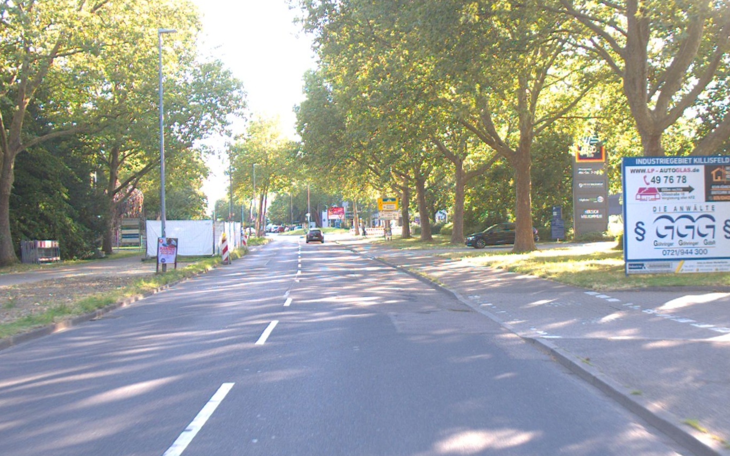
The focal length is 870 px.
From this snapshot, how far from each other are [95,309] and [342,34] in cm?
2243

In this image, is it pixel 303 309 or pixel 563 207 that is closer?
pixel 303 309

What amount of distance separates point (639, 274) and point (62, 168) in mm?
31899

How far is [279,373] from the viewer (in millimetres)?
9461

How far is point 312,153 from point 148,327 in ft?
194

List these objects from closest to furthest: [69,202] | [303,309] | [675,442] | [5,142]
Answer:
[675,442], [303,309], [5,142], [69,202]

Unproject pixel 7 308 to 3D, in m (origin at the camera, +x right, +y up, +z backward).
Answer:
(-7.28, -1.57, -17.98)

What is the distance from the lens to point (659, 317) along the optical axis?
1452 cm

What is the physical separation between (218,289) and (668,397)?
61.7 feet

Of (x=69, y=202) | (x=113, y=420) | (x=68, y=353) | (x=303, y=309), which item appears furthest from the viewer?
(x=69, y=202)

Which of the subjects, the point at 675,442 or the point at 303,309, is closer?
the point at 675,442

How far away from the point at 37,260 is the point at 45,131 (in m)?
11.7

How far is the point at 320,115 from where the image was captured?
71713 millimetres

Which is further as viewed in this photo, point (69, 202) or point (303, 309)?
point (69, 202)

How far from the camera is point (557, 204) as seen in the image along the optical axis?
61.3 metres

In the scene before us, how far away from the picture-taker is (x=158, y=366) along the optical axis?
1032 cm

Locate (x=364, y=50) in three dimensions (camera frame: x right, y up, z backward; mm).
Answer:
(-7, 7791, -39779)

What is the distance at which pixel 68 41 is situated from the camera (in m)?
36.2

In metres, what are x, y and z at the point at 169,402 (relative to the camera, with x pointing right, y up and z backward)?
(-1.74, -1.48, -7.83)

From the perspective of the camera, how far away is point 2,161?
3901 centimetres

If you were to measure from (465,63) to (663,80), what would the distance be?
6.13 metres

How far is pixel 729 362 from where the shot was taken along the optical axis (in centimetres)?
921

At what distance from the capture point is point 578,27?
1137 inches
